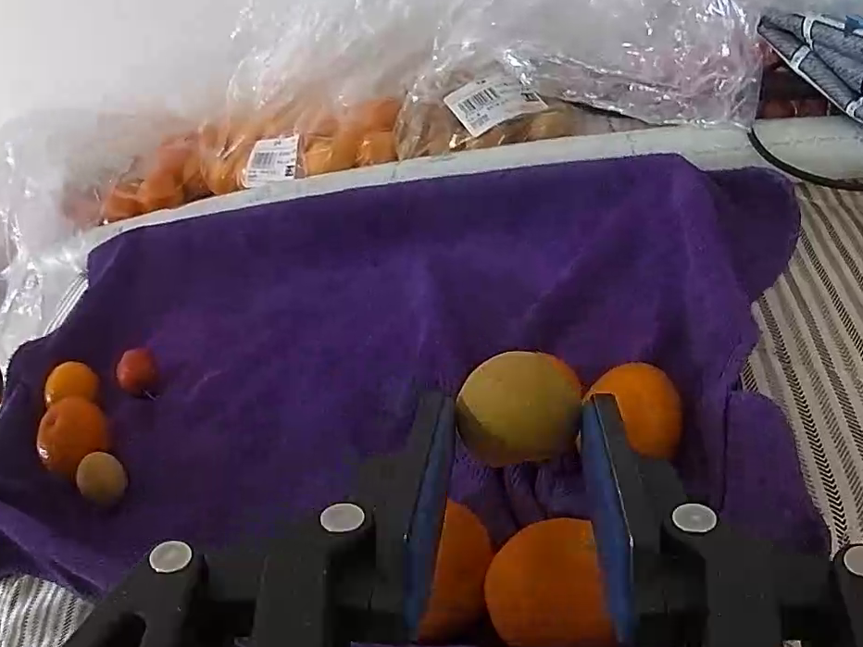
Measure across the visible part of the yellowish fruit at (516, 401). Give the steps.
True size ≈ 2.4 cm
Endpoints: (509, 351), (525, 461)
Size in pixels = √((525 - 509)² + (461 - 351)²) = 111 px
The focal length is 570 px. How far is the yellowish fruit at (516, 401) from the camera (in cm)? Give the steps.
Depth = focal length · true size / size in pixels = 570 · 2.4 / 111 = 12.3 cm
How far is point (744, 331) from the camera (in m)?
0.161
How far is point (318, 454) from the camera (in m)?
0.193
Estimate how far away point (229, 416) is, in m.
0.216
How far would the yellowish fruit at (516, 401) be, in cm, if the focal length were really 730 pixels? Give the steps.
Depth = focal length · true size / size in pixels = 730 · 2.4 / 111 = 15.8 cm
